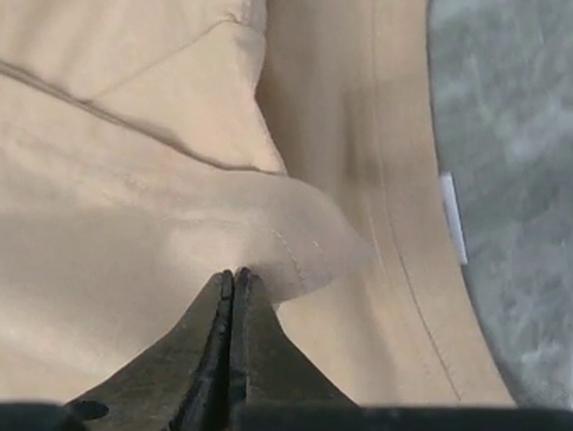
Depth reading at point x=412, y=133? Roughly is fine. About 21 cm from the camera.
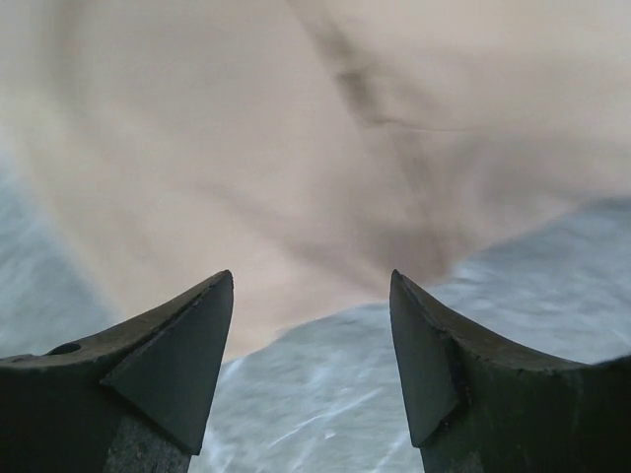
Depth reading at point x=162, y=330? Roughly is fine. About 9 cm from the camera.
